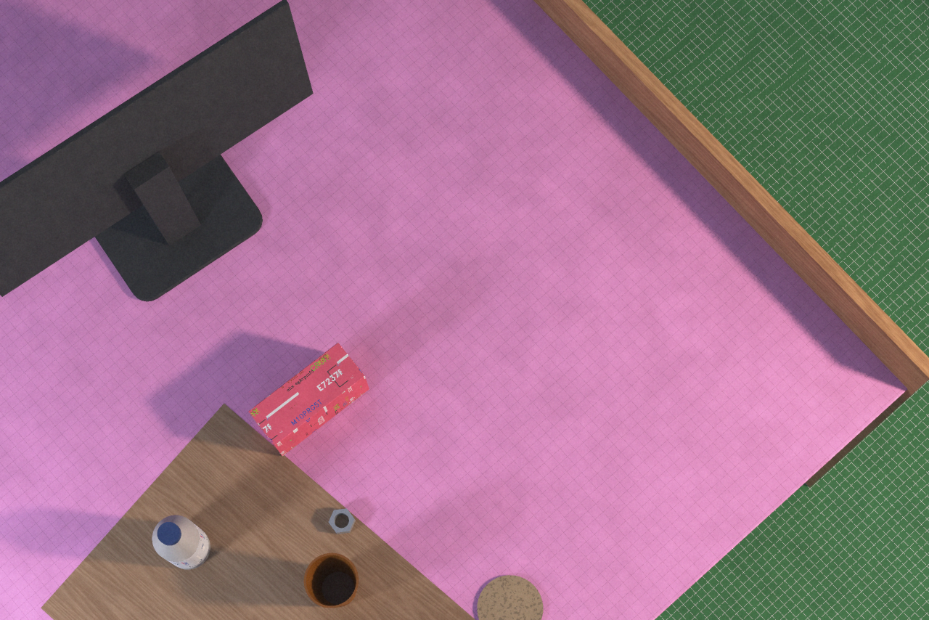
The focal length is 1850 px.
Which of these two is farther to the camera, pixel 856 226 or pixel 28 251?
pixel 856 226

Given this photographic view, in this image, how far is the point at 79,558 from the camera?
260.3 centimetres

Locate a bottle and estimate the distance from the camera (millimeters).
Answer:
[181, 542], 2465 millimeters

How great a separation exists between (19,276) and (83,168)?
0.25m

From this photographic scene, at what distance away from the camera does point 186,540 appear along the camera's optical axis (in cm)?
247.3

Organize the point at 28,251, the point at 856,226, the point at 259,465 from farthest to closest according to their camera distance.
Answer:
1. the point at 856,226
2. the point at 259,465
3. the point at 28,251

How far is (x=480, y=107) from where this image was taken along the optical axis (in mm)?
2754

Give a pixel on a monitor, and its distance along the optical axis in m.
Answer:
(153,164), 2.447 m

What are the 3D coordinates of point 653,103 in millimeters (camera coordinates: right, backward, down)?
(273, -2673, -298)

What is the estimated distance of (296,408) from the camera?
100.60 inches

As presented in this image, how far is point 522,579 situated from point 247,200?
2.233 ft

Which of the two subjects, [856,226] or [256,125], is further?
[856,226]

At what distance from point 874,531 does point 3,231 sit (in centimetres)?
183.8

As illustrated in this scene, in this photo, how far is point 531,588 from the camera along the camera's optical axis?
8.456ft

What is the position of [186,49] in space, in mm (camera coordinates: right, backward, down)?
(-418, -2785, -392)

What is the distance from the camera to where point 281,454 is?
261.4 cm

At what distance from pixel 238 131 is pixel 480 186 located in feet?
1.24

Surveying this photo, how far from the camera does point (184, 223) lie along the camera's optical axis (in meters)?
2.66

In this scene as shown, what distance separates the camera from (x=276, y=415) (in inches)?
100.52
